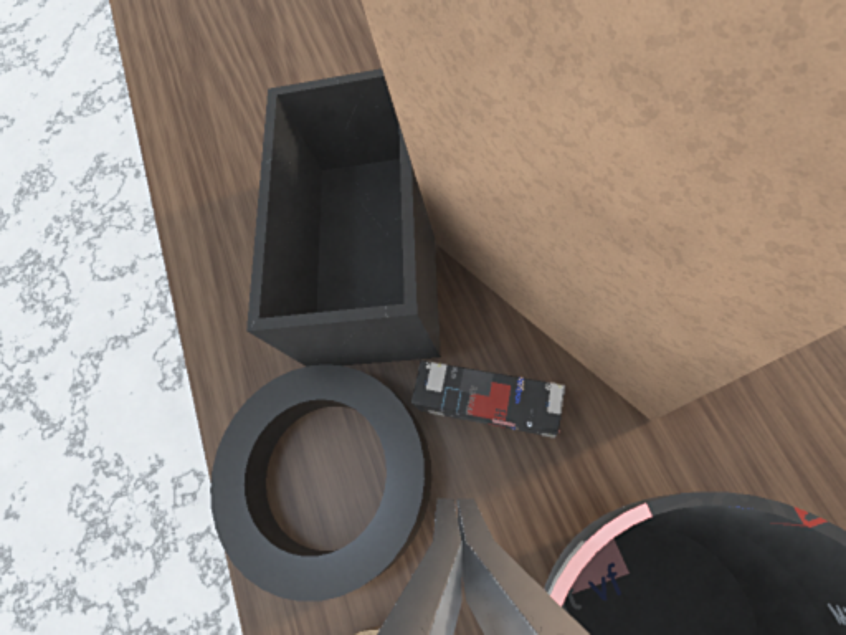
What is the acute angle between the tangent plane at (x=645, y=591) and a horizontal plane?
~0°

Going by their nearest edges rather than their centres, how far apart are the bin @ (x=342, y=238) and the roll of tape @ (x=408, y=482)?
~0.005 m

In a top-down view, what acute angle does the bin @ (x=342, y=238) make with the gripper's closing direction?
~88°

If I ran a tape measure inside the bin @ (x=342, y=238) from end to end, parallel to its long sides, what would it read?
~0.132 m

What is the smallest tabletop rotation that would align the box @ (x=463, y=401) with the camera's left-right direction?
~12°

